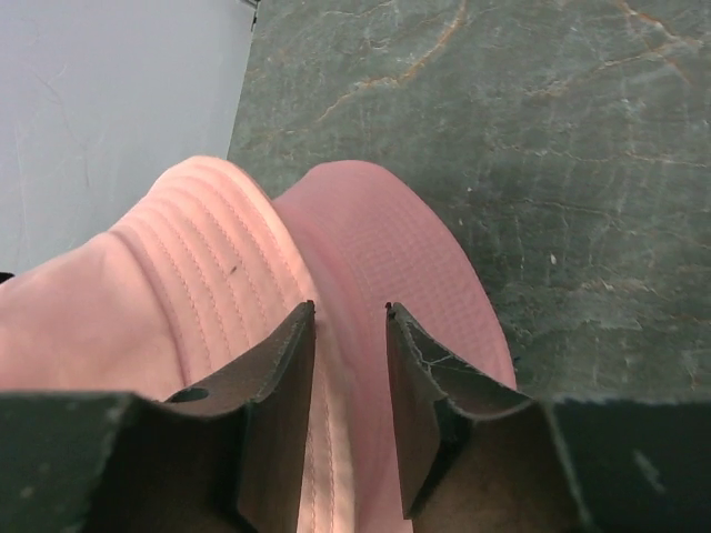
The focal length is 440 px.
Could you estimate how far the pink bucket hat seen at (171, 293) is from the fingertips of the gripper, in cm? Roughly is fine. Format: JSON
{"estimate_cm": 7}
